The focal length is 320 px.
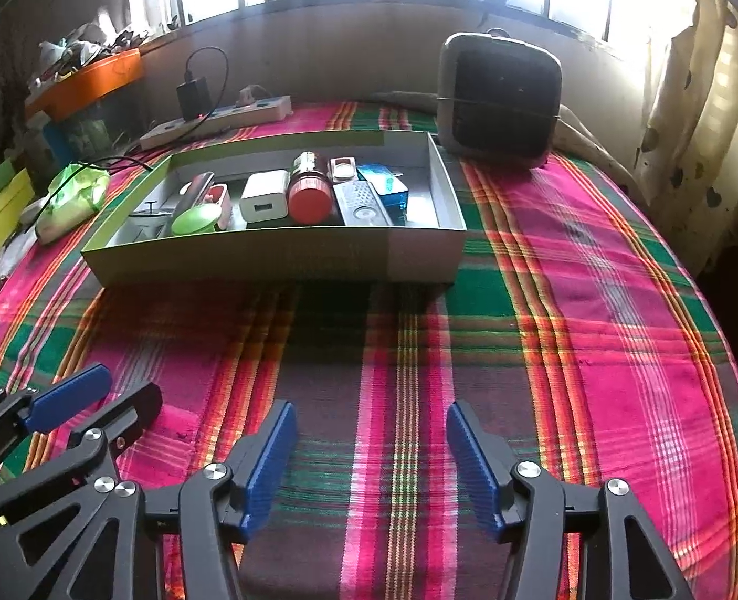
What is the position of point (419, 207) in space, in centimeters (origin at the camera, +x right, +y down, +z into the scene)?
(3.5, -6.6, 22.0)

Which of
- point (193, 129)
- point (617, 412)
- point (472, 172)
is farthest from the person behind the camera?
point (193, 129)

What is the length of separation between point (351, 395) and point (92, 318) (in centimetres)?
18.4

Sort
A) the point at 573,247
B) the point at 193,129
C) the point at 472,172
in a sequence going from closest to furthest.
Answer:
the point at 573,247 → the point at 472,172 → the point at 193,129

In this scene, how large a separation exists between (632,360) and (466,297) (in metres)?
0.11

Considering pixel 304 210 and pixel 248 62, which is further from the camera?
pixel 248 62

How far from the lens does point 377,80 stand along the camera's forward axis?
480mm

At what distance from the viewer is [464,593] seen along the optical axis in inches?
2.84

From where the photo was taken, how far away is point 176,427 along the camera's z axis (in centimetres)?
11.5

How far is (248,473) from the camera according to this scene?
0.07 metres

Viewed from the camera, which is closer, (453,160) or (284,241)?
(284,241)

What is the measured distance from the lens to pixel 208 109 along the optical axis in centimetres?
41.5

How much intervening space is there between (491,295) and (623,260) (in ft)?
0.46

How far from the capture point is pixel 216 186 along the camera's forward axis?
218mm

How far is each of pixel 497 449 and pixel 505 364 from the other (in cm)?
6.4

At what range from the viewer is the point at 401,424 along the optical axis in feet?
0.39

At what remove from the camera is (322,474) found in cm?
10.6

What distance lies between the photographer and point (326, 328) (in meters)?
0.15

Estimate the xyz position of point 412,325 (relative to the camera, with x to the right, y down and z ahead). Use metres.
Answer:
(0.021, 0.012, 0.152)

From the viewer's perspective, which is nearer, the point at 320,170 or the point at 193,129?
the point at 320,170

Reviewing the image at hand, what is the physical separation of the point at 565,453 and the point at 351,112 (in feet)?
1.55

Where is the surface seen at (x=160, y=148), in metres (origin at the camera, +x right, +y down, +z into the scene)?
(-0.327, -0.248, 0.392)

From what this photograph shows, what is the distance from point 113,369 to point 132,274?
0.07 meters
